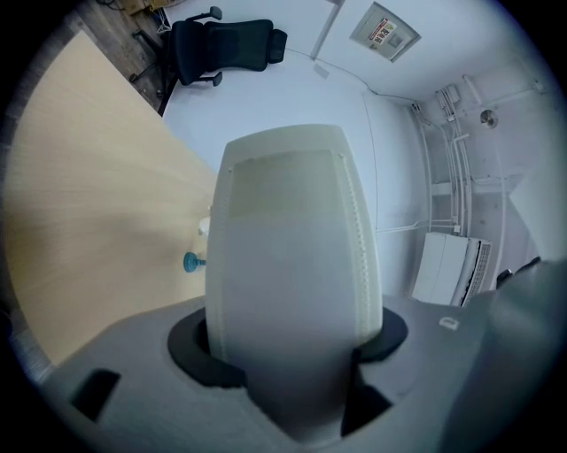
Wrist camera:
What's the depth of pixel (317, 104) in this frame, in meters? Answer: I'd estimate 1.007 m.
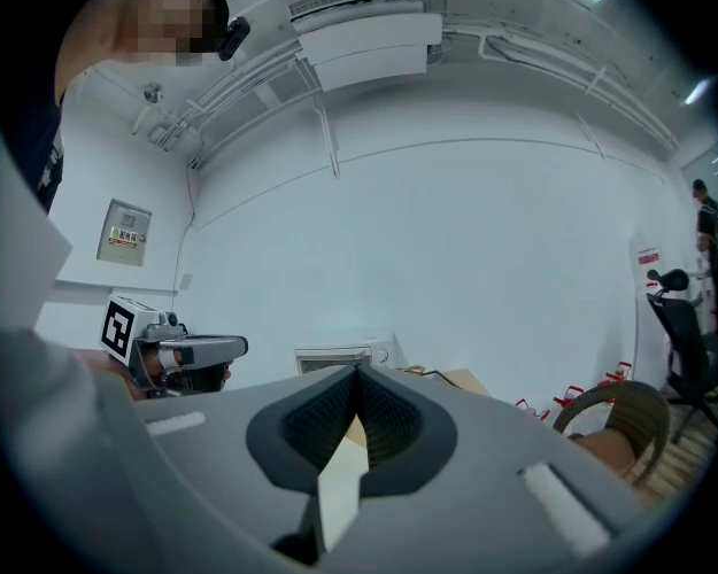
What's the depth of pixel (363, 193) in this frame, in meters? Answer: I'd estimate 1.006 m.
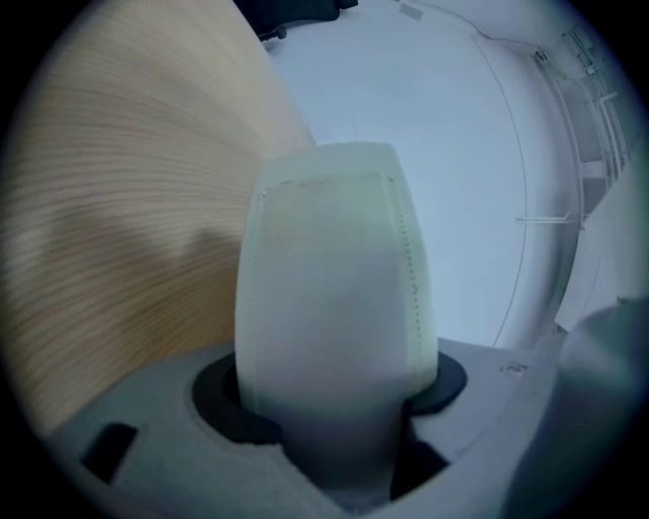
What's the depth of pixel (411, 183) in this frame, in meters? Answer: I'd estimate 0.685 m.
